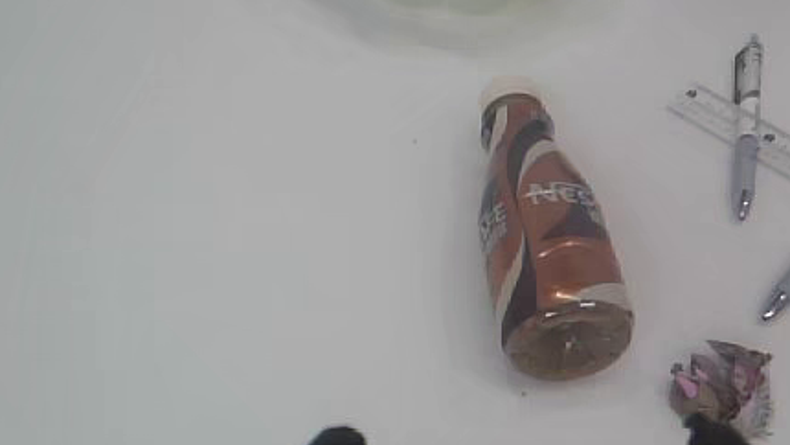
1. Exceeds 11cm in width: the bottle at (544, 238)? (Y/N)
N.
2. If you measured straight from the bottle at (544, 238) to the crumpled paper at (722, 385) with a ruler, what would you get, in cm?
9.7cm.
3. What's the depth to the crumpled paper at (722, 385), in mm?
381mm.
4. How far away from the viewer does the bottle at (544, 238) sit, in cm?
37.7cm.
